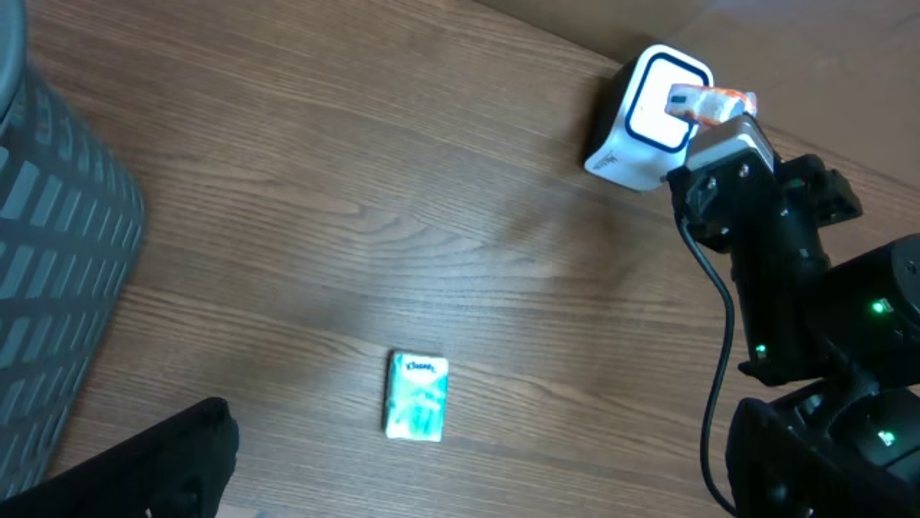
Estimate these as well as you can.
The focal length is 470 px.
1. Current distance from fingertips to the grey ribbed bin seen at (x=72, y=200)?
10.4 inches.
